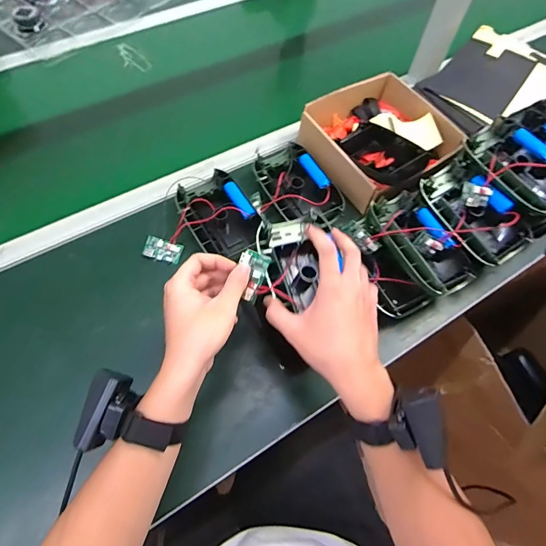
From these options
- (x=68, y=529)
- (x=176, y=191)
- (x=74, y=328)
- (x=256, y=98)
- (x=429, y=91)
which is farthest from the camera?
(x=256, y=98)

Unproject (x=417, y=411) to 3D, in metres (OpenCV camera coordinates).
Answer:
(0.127, 0.122, 0.337)

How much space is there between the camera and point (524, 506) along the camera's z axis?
0.731 metres

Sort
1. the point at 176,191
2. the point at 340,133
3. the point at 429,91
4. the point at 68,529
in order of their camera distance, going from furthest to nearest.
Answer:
1. the point at 429,91
2. the point at 340,133
3. the point at 176,191
4. the point at 68,529

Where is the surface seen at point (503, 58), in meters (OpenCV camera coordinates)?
(0.490, -0.456, 0.815)

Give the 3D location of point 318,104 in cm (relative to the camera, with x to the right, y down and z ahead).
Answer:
(7.7, -28.7, 65.4)

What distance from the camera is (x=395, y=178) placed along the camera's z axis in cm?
54.9

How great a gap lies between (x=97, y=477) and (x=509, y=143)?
0.678 metres

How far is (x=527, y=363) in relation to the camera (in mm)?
1166

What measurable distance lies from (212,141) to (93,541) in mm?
796

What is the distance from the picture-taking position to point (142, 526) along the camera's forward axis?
14.20 inches

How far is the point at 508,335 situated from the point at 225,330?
121.8cm

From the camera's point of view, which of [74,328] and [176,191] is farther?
[176,191]

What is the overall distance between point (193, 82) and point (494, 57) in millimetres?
638

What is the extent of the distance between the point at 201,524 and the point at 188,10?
3.389 feet

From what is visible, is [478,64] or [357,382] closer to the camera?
[357,382]

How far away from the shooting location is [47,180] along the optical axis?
0.756m

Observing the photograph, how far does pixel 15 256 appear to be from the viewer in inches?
21.72

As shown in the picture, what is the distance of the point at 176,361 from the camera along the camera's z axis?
0.363 metres

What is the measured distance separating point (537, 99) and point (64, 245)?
2.966ft

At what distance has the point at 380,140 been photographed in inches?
25.52

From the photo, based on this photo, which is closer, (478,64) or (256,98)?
(478,64)

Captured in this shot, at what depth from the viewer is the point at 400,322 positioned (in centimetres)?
55.4
